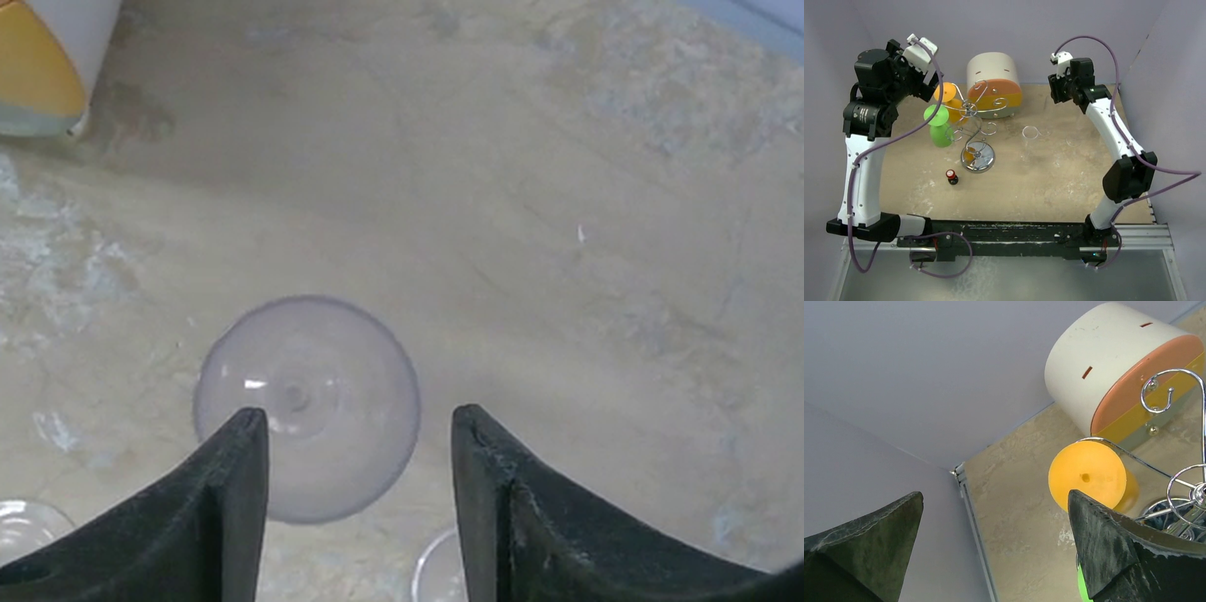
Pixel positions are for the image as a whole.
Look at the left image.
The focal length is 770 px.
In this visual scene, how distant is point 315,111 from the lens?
0.400 meters

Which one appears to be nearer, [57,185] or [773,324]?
[57,185]

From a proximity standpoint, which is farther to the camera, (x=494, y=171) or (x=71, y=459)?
(x=494, y=171)

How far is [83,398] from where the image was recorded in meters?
0.367

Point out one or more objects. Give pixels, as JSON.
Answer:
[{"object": "clear wine glass", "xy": [307, 369]}]

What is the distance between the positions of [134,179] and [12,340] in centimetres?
9.9

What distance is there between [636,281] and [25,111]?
1.002ft

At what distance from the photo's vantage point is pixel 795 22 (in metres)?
0.452

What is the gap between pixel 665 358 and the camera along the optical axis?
417 millimetres

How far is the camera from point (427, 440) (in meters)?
0.392

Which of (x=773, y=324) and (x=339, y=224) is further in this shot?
(x=773, y=324)

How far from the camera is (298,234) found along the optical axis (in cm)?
39.2

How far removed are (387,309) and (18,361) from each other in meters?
0.184

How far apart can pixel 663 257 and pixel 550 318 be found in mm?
72

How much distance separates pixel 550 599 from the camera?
66 millimetres

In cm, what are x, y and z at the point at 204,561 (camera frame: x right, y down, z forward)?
(-2.3, 3.0, 8.7)

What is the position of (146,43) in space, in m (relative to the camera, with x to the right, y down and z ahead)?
(-0.130, -0.130, 0.389)

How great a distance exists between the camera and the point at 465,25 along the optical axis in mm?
418
